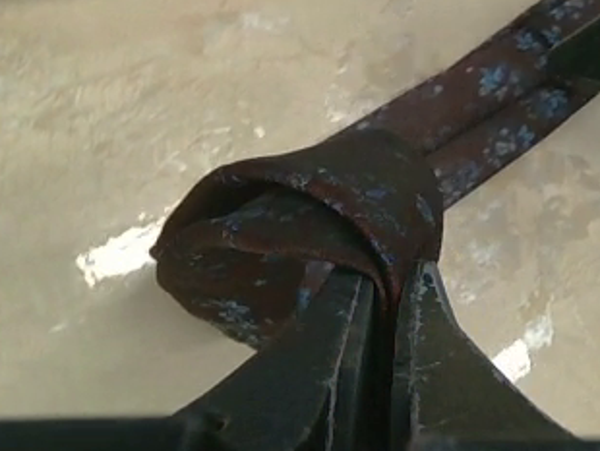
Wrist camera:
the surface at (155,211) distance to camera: 35 centimeters
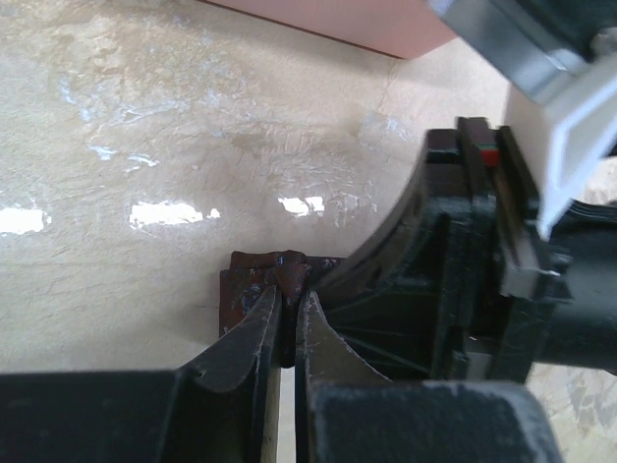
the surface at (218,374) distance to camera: 7 centimeters
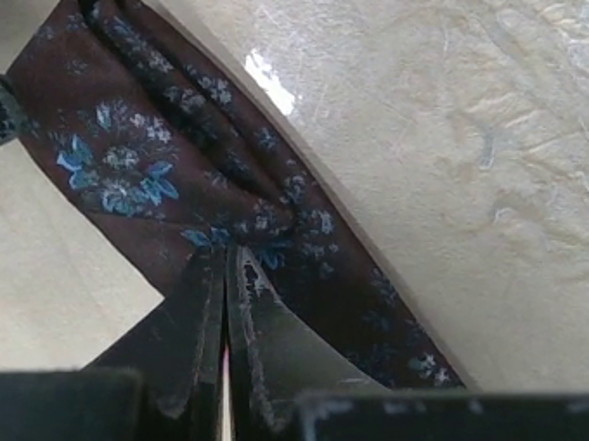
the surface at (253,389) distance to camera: 8 centimeters
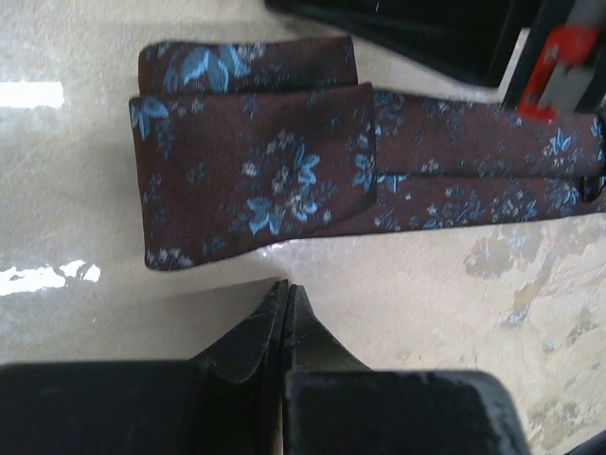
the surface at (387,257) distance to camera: 17 centimeters
